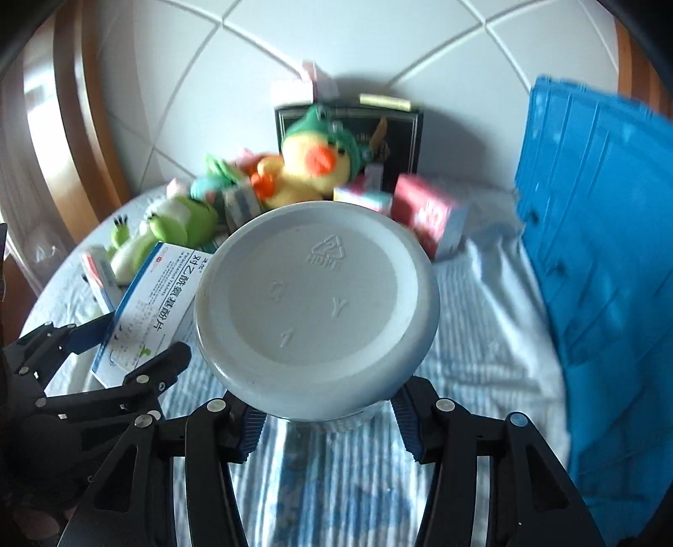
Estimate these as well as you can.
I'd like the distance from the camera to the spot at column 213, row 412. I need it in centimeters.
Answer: ~7.1cm.
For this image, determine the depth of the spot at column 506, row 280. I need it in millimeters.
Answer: ~304mm.
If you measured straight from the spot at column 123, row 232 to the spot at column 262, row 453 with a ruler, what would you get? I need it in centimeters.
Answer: ~33.3cm.
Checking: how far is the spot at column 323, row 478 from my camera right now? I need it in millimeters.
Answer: ~173mm.
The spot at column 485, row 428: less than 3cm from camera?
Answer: No.
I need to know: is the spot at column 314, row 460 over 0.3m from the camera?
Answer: No.
